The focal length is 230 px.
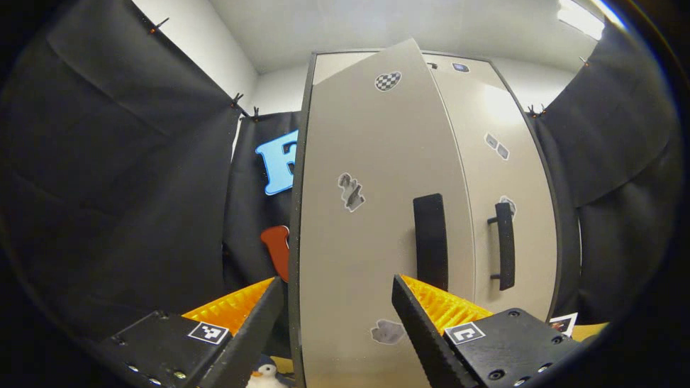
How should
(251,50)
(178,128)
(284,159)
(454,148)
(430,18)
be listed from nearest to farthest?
(454,148)
(178,128)
(284,159)
(430,18)
(251,50)

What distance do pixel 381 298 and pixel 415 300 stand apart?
19.7 centimetres

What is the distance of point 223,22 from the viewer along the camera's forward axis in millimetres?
1057

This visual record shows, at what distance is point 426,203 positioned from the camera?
268mm

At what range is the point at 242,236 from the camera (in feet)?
3.083

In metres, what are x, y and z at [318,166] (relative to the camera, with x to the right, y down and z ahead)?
(-0.045, -0.053, 0.385)

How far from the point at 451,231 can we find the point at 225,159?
1.087 meters

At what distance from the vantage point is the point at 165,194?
2.074 feet

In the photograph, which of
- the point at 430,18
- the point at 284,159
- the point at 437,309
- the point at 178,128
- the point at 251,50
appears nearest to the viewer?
the point at 437,309

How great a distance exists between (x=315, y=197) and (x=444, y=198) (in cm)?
20.0

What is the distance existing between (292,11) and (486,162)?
1753 millimetres

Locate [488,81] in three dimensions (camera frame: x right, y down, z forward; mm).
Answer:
(337, -291, 395)

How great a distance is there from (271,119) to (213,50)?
2.849 ft

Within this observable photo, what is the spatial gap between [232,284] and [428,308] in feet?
3.406

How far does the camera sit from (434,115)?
0.305 meters

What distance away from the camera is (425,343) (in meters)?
0.077

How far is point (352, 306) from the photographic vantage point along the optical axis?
29.8 centimetres

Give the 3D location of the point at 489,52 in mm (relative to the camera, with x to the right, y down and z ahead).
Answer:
(1410, -1518, 1451)

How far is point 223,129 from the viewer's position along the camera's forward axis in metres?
0.997

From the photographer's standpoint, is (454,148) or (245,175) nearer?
(454,148)

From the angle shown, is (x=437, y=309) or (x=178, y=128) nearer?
(x=437, y=309)

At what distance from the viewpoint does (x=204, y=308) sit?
0.086 meters

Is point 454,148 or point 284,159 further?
point 284,159
